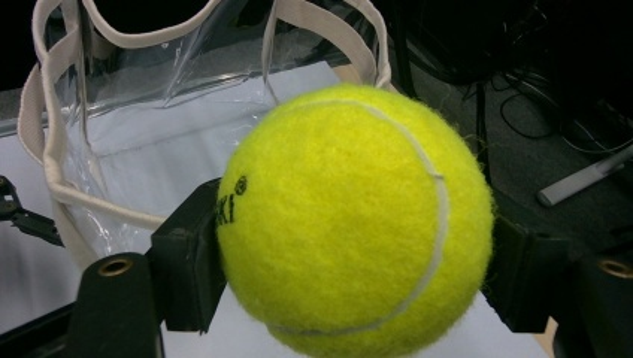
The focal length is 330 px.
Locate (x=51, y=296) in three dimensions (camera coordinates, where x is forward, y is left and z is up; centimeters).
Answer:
(29.9, 24.6, -10.9)

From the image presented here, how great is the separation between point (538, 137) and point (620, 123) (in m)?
0.416

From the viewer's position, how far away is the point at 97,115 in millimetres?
373

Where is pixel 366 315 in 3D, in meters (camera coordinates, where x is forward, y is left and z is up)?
(0.061, -0.010, -0.026)

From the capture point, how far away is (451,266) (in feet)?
0.198

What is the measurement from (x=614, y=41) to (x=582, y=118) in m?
0.360

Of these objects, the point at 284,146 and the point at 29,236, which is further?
the point at 29,236

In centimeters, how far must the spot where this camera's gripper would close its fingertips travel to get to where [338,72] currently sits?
46.3

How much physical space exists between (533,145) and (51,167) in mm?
1693

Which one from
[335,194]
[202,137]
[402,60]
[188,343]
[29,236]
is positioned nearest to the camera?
[335,194]

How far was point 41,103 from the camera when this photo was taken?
0.688ft

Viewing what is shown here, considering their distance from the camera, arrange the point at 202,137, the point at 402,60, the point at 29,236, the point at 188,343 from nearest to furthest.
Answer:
the point at 188,343, the point at 29,236, the point at 202,137, the point at 402,60

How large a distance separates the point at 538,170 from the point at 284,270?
1.599m

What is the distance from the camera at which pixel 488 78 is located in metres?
1.620

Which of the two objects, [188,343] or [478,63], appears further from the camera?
[478,63]

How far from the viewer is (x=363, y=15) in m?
0.298

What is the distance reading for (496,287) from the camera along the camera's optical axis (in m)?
0.078

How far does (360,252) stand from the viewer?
60mm

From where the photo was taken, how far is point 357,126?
64 millimetres

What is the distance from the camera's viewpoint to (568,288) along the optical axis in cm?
6.7

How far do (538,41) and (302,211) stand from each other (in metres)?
2.037

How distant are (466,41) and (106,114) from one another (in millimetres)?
1517

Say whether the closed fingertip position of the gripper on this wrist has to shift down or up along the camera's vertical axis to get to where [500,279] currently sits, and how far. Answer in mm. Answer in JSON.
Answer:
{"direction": "down", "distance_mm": 17}

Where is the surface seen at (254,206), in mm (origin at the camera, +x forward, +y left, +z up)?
(66, 12, -6)

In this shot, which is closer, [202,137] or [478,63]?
[202,137]

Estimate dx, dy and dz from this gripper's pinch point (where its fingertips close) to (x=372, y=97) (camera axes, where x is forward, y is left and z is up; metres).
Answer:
(-0.043, -0.003, 0.024)

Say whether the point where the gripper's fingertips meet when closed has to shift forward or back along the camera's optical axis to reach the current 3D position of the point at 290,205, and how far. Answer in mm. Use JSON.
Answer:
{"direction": "back", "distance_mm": 50}
